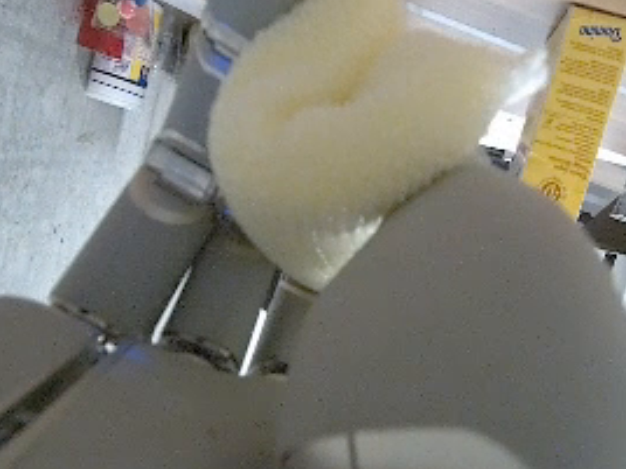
[INFO] distance from camera to the spot at (x=68, y=108): 109.4 centimetres.
[INFO] distance from camera to the spot at (x=85, y=178): 127.9 centimetres.
[INFO] distance from camera to the spot at (x=566, y=148): 33.1 centimetres.
[INFO] distance from camera to the spot at (x=73, y=218): 127.8 centimetres.
[INFO] distance from camera to the spot at (x=117, y=82): 112.6 centimetres.
[INFO] distance from camera to the spot at (x=582, y=171): 32.7 centimetres.
